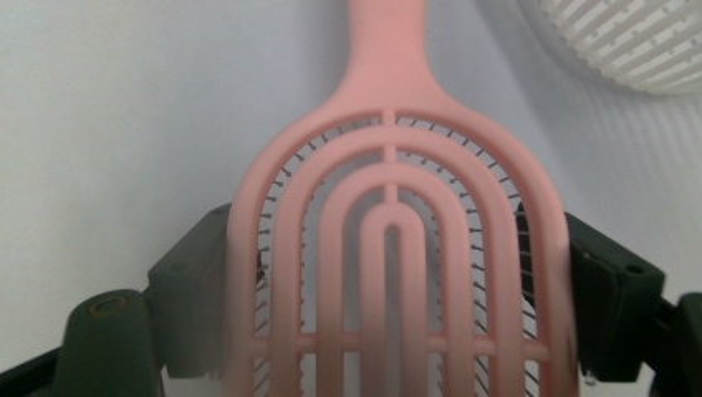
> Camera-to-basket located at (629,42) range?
124 mm.
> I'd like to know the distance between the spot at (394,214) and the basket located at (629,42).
118 mm.
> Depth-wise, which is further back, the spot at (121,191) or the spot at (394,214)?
The spot at (121,191).
